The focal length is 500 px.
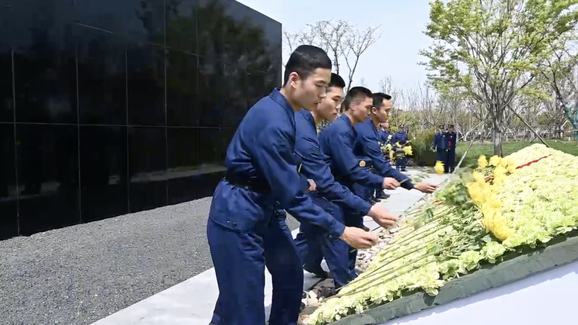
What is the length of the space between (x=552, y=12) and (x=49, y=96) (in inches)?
633

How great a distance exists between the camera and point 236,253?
238cm

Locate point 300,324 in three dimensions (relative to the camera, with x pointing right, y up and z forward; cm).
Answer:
(8, -118, 362)

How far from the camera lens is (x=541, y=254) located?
5.40 feet

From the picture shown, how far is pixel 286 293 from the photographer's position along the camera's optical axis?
2.77 metres

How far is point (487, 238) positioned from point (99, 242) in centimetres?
560

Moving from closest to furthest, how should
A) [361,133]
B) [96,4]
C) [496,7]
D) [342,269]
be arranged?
[342,269] < [361,133] < [96,4] < [496,7]

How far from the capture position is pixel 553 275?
162 centimetres

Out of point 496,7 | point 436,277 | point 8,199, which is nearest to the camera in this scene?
point 436,277

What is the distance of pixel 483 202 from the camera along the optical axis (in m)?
2.17

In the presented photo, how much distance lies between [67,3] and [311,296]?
229 inches

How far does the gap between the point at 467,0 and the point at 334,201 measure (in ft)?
53.3

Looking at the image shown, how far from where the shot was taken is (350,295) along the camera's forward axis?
2193 mm

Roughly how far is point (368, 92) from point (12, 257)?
14.3ft

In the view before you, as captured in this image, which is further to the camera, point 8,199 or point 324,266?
point 8,199

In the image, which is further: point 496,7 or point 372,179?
point 496,7

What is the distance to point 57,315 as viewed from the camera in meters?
3.95

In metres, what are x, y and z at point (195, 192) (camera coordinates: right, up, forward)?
(-1.97, -0.63, 10.46)

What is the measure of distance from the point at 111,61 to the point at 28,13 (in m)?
1.56

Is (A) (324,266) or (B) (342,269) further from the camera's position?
(A) (324,266)

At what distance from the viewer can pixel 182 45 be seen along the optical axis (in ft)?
32.7

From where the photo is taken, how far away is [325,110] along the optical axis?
4.13 m

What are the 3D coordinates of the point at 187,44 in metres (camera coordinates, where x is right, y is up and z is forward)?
(-2.06, 2.39, 10.13)
